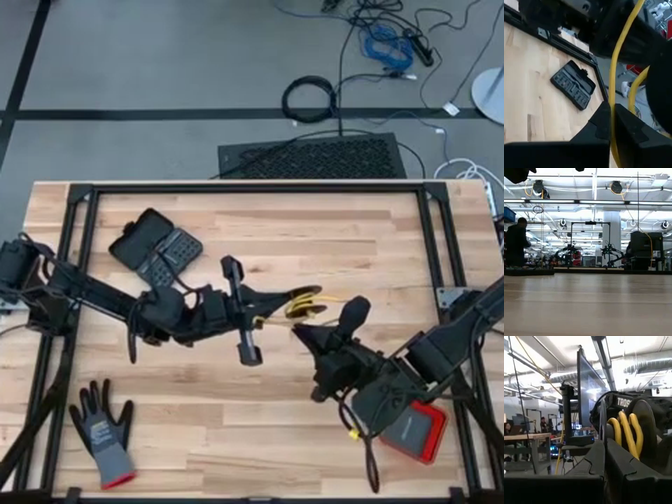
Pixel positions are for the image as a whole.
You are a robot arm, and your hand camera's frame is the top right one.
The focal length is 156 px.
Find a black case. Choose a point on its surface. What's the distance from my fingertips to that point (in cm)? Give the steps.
Where the fingertips would meet: pixel (612, 109), depth ≈ 10.9 cm
Black case: pixel (573, 84), depth ≈ 56.1 cm
Ahead = object depth − fingertip depth = 56.1 − 10.9 = 45.2 cm
Right of the fingertips ≈ -9.9 cm
Down from the fingertips ≈ -1.2 cm
Total distance = √(ahead² + right² + down²) = √(45.2² + (-9.9)² + (-1.2)²) = 46.3 cm
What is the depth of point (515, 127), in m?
0.34
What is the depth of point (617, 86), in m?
2.93
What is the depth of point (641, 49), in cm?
13.0
